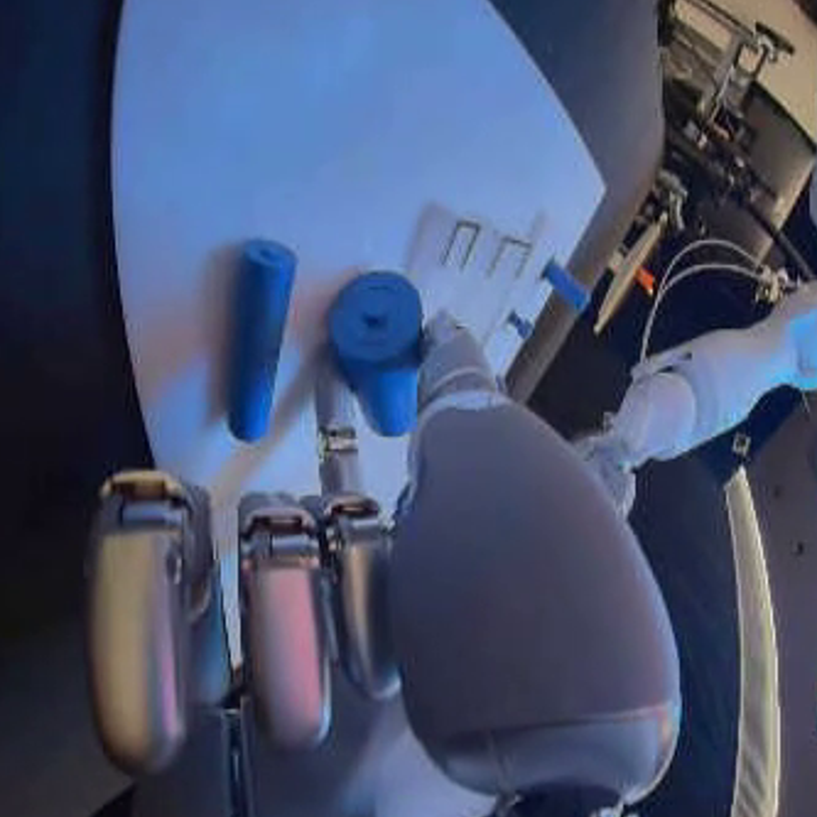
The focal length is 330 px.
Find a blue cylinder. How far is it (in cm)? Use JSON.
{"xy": [258, 332], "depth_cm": 8.1}
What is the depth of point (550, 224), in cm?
21.4
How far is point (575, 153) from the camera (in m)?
0.172
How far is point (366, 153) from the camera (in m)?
0.083
